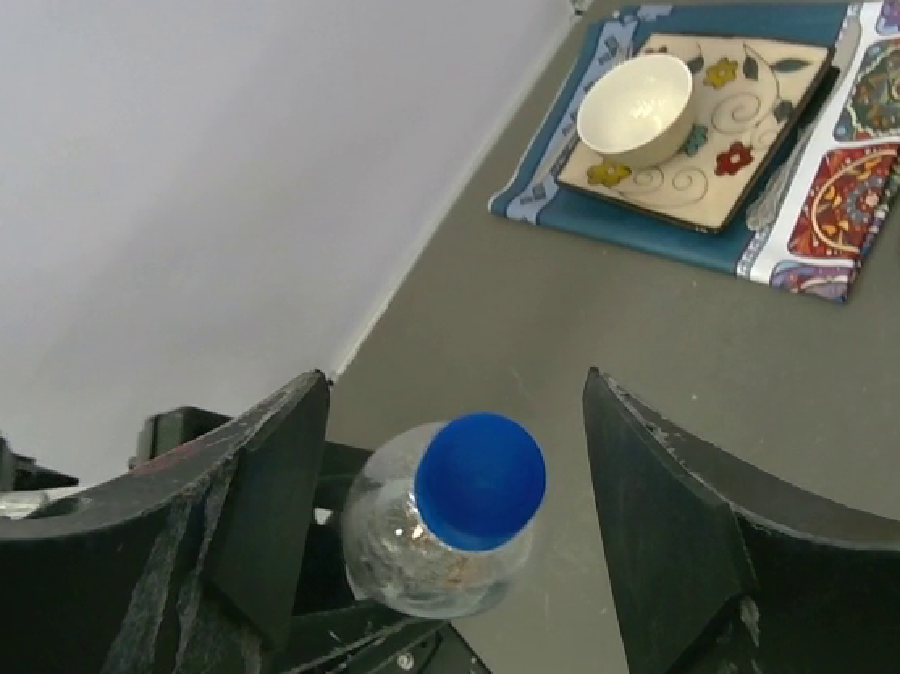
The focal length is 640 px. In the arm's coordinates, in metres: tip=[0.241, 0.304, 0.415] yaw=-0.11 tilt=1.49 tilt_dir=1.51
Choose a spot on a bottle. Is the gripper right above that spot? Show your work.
Bottle: pixel (445, 501)
Spot straight below the gripper: (793, 607)
Offset right in the image ≈ -0.005 m
Offset up in the image ≈ -0.026 m, after correcting for the viewing angle (in raw pixels, the point is above the landing spot)
Image right, in the arm's axes = (cos(yaw), sin(yaw)) = (cos(-0.11), sin(-0.11)) = (0.994, -0.110)
Image up, in the arm's axes = (-sin(yaw), cos(yaw)) = (0.110, 0.994)
Move = offset right * image right + offset up * image up = -0.005 * (0.994, -0.110) + (-0.026) * (0.110, 0.994) = (-0.008, -0.025) m
Goal = tip + move = (0.241, 0.304) + (-0.008, -0.025) = (0.233, 0.279) m
Length of the move = sqrt((-0.008)^2 + (-0.025)^2) = 0.026 m
Lined up (within 0.02 m)? 0.026 >= 0.02, so no
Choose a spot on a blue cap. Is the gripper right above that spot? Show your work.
Blue cap: pixel (480, 477)
Spot straight below the gripper: (793, 607)
Offset right in the image ≈ 0.002 m
Offset up in the image ≈ -0.021 m, after correcting for the viewing angle (in raw pixels, the point is above the landing spot)
Image right, in the arm's axes = (cos(yaw), sin(yaw)) = (cos(-0.11), sin(-0.11)) = (0.994, -0.110)
Image up, in the arm's axes = (-sin(yaw), cos(yaw)) = (0.110, 0.994)
Move = offset right * image right + offset up * image up = 0.002 * (0.994, -0.110) + (-0.021) * (0.110, 0.994) = (0.000, -0.021) m
Goal = tip + move = (0.241, 0.304) + (0.000, -0.021) = (0.241, 0.283) m
Length of the move = sqrt(0.000^2 + (-0.021)^2) = 0.021 m
Lined up (within 0.02 m)? 0.021 >= 0.02, so no
